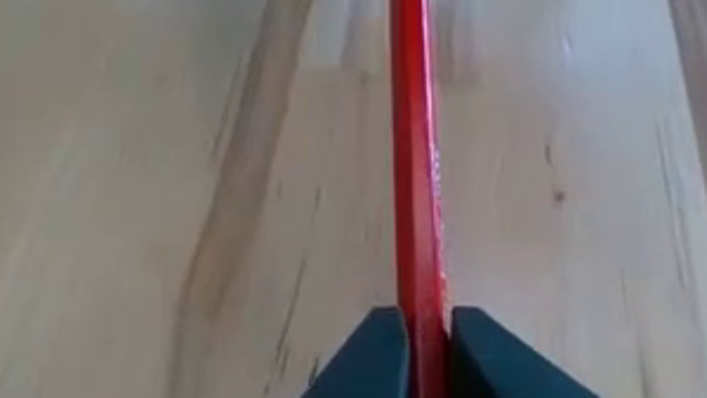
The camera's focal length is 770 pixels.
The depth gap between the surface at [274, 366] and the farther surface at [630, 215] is 2.1cm.
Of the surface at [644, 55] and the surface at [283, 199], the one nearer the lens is the surface at [283, 199].
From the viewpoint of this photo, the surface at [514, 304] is 13.6cm away.
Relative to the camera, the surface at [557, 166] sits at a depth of 15.6cm.
